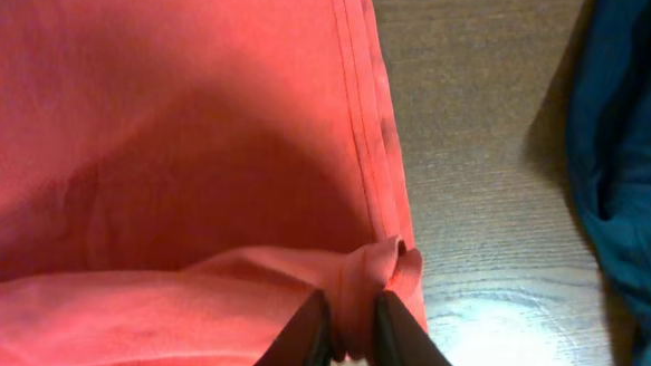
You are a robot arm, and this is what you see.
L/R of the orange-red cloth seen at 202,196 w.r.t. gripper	left
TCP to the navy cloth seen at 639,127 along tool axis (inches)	4.3
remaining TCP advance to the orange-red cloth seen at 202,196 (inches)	3.2
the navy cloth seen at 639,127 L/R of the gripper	right
